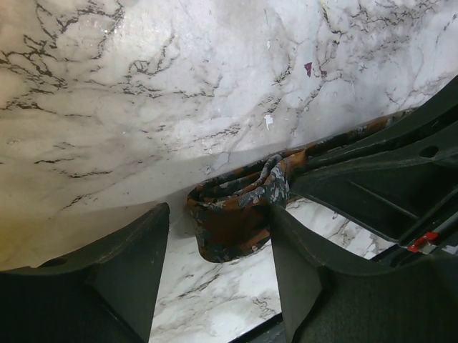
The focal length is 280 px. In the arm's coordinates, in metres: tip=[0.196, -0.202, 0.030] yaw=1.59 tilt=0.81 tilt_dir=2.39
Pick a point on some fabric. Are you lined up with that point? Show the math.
Fabric: pixel (230, 205)
Spot straight below the gripper: (218, 210)
Error right in the image ≈ 0.000 m
Error up in the image ≈ 0.007 m
Image right, in the arm's axes = (cos(yaw), sin(yaw)) = (cos(1.59), sin(1.59)) = (-0.019, 1.000)
Image up, in the arm's axes = (-sin(yaw), cos(yaw)) = (-1.000, -0.019)
Move = error right · image right + error up · image up = 0.000 · (-0.019, 1.000) + 0.007 · (-1.000, -0.019) = (-0.007, 0.000) m
Goal = tip + move = (0.196, -0.202) + (-0.007, 0.000) = (0.189, -0.202) m
Length of the move = √((-0.007)² + 0.000²) = 0.007 m
Lined up (within 0.02 m)? 0.007 < 0.02, so yes
